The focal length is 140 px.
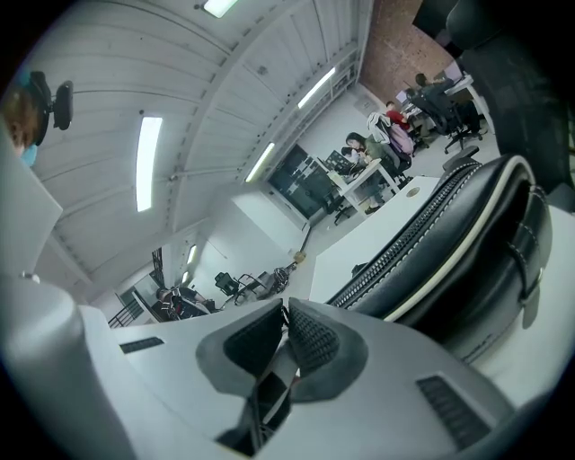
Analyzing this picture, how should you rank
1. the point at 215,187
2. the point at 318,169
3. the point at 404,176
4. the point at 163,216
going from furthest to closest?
the point at 318,169 → the point at 215,187 → the point at 163,216 → the point at 404,176

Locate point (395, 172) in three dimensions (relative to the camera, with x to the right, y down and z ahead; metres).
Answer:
(1.429, -0.801, 1.406)

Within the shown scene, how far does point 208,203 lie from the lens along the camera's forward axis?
3.435m

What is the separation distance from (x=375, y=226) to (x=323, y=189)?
4.181 meters

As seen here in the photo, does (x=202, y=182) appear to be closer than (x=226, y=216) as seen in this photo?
Yes

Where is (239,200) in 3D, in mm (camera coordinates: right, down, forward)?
(-1219, -846, 3384)

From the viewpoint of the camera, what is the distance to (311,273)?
2.384m

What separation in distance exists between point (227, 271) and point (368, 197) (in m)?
4.560

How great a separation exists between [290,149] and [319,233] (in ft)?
9.393

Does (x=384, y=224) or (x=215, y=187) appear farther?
(x=215, y=187)

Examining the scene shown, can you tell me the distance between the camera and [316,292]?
1.485ft

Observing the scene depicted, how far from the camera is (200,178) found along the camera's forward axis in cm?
242.5

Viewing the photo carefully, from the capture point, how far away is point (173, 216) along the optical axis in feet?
7.303

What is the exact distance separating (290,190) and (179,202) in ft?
11.403

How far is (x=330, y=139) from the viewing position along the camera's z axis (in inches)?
139.67

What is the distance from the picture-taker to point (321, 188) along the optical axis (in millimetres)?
4299

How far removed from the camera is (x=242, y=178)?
363.7 cm
